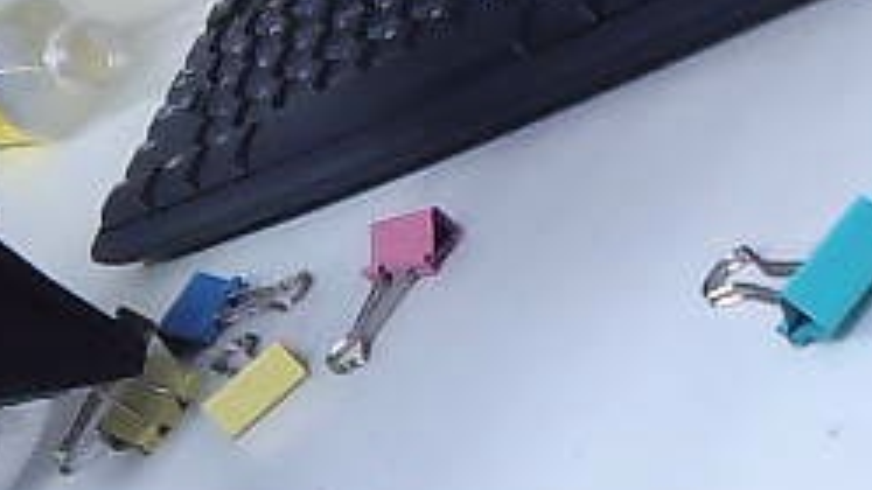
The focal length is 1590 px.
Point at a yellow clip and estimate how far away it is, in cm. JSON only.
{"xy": [267, 379], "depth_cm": 40.6}
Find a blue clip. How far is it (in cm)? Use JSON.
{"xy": [821, 292], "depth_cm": 28.3}
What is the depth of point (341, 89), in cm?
48.2
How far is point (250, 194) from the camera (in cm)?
48.8
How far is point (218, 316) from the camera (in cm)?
46.0
